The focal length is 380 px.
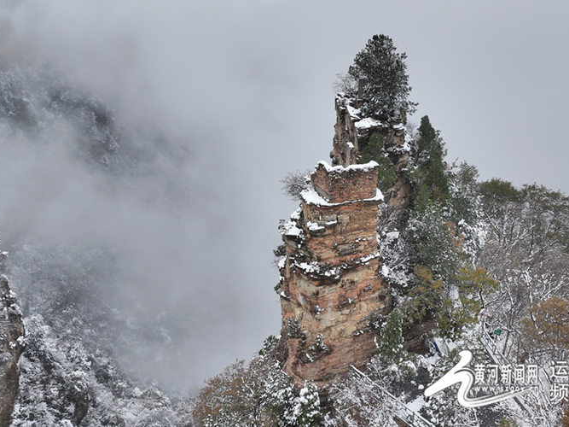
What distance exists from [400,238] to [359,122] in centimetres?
1040

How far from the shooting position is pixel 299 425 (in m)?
19.0

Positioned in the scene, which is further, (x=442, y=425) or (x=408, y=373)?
(x=408, y=373)

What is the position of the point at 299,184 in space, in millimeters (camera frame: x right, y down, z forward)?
(1479, -2683, 35161)

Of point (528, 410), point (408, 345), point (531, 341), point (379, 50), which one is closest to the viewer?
point (528, 410)

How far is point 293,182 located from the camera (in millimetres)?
35925

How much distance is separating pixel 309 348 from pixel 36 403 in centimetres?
3605

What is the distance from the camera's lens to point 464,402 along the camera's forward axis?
51.2 ft

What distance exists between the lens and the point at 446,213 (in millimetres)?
28587

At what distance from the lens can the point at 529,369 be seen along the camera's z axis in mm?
16590

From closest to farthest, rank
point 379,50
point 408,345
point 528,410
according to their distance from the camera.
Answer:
point 528,410 < point 408,345 < point 379,50

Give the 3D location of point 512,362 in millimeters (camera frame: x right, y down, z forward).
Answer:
(12475, 8137, 20227)

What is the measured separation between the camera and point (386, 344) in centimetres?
1995

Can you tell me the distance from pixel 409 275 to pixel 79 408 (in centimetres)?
4517

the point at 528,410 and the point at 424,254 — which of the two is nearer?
the point at 528,410

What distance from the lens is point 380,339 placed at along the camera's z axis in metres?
20.6

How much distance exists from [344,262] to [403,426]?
8665mm

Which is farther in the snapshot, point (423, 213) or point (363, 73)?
point (363, 73)

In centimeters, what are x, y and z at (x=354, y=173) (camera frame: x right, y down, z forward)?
(359, -202, 1906)

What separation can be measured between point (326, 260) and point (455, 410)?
8959 millimetres

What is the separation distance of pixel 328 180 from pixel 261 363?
599 inches

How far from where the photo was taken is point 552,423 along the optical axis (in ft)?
48.2

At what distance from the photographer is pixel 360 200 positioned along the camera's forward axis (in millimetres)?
19656
